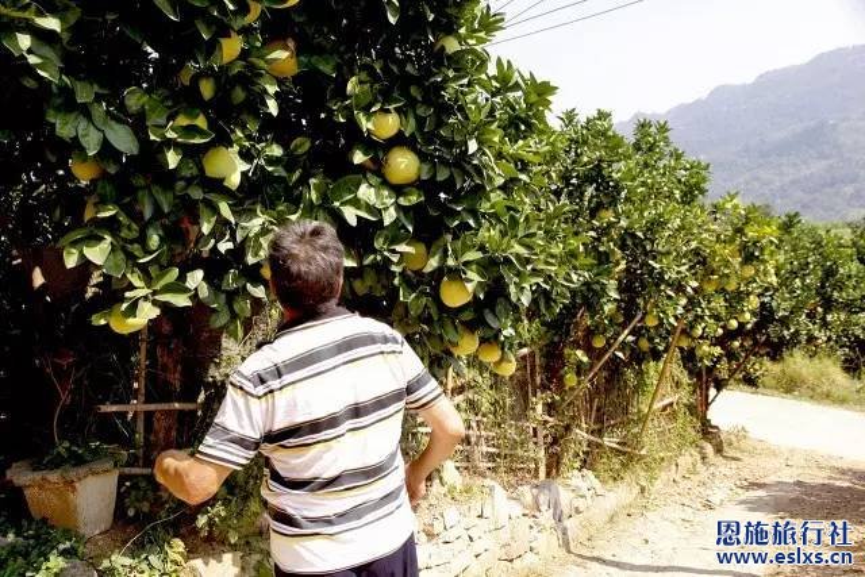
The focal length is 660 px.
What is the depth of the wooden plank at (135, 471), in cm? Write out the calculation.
Opposite edges: (119, 471), (152, 471)
Physical size ≈ 15.8 cm
Size in pixels = 152 - 119 = 33 px
Distance from the camera = focal length · physical size / size in pixels = 660 · 15.8 / 33 = 316.0 cm
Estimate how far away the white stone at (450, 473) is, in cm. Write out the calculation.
Opposite edges: (450, 459), (450, 487)
Physical size ≈ 19.7 cm
Size in pixels = 487 - 459 = 28 px
Distance from the camera = focal length · physical size / size in pixels = 660 · 19.7 / 28 = 464.4 cm
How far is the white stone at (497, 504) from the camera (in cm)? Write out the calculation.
Opposite edges: (493, 481), (495, 527)
Physical size ≈ 32.7 cm
Size in pixels = √((495 - 493)² + (527 - 481)²) = 46 px
Distance from the camera = focal length · physical size / size in pixels = 660 · 32.7 / 46 = 469.2 cm
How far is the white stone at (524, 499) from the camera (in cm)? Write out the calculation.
Opposite edges: (528, 484), (528, 511)
Physical size ≈ 21.3 cm
Size in pixels = 511 - 484 = 27 px
Distance from the camera = focal length · physical size / size in pixels = 660 · 21.3 / 27 = 520.7 cm
